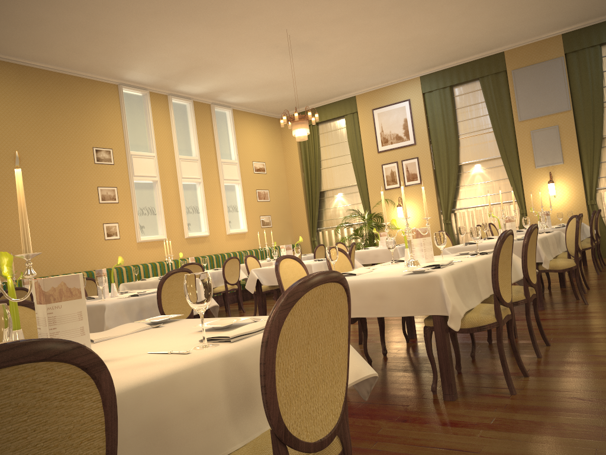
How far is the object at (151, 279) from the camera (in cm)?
855.8
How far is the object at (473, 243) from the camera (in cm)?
631.3
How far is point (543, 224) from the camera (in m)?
6.559
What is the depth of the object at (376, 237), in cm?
973.7
